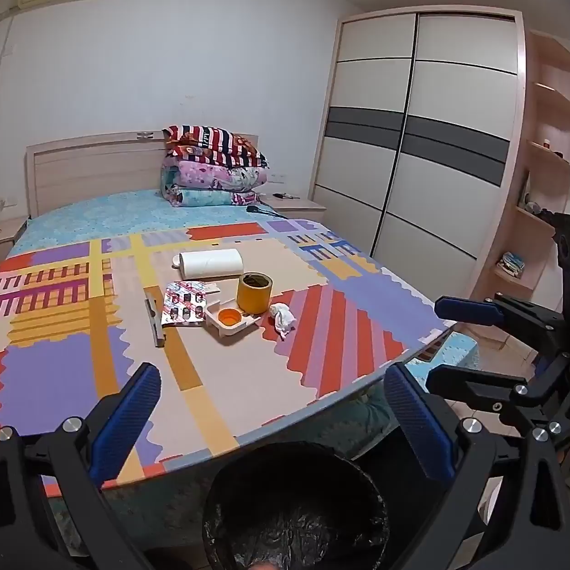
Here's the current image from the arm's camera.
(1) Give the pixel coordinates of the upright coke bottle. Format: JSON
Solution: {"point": null}
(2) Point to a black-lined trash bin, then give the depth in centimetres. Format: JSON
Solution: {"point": [292, 511], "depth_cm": 37}
